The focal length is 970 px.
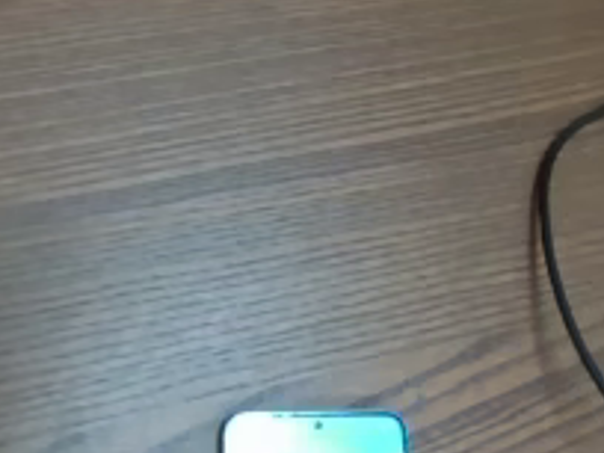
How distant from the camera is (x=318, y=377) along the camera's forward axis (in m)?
0.392

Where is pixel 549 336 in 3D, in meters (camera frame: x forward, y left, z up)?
(0.424, -0.111, -0.049)

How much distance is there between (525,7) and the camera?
1.530 ft

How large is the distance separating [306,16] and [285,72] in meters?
0.029

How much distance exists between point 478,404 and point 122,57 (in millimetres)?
208

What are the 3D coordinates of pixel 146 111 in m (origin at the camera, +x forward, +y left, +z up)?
(0.404, 0.063, 0.047)

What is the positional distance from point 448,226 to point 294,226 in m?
0.070

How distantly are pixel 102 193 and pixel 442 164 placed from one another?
0.149 metres

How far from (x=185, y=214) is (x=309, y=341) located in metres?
0.073

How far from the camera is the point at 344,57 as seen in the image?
0.434m

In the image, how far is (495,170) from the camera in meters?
0.439

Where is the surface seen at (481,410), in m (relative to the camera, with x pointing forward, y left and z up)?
(0.406, -0.077, -0.079)

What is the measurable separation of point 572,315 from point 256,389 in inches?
5.86

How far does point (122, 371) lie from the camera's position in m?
0.373

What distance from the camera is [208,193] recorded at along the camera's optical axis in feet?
1.317

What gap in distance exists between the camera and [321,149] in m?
0.420

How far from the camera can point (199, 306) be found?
1.271ft

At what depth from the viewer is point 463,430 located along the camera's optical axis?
15.83 inches
